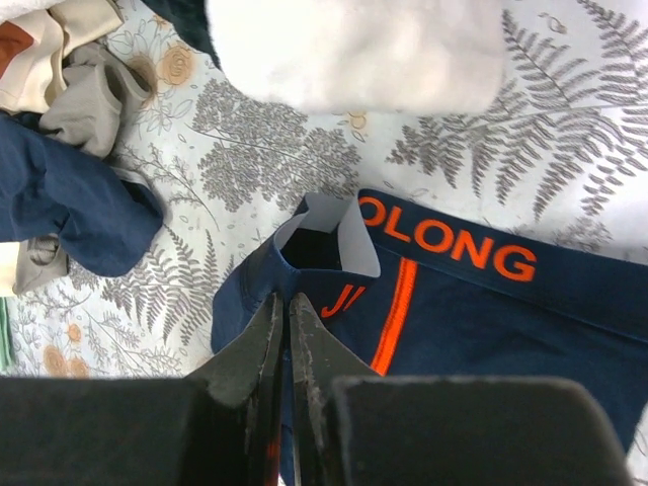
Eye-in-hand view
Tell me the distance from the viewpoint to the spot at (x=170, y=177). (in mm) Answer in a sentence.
Its depth is about 323mm.
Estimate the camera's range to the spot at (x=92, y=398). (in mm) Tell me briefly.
Roughly 32mm from the viewpoint.
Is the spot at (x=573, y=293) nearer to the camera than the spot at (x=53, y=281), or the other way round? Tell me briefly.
Should be the spot at (x=573, y=293).
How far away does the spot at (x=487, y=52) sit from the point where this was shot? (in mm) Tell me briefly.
Depth: 199mm.
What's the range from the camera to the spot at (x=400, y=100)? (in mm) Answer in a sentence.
The depth is 190mm.
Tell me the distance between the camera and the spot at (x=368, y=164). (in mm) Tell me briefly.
258mm or so.
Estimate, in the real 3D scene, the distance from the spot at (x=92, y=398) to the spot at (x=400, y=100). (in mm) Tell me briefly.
181mm
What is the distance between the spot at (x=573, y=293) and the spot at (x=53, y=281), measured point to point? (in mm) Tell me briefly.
Straight line: 430mm.
